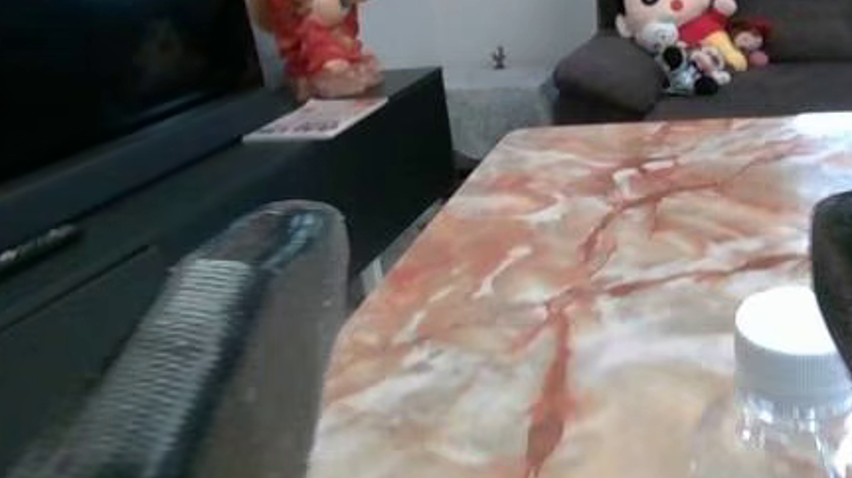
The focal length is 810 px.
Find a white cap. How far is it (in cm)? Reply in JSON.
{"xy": [791, 364], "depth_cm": 18.6}
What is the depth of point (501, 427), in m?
0.389
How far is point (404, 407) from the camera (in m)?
0.415
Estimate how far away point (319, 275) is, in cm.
8.7
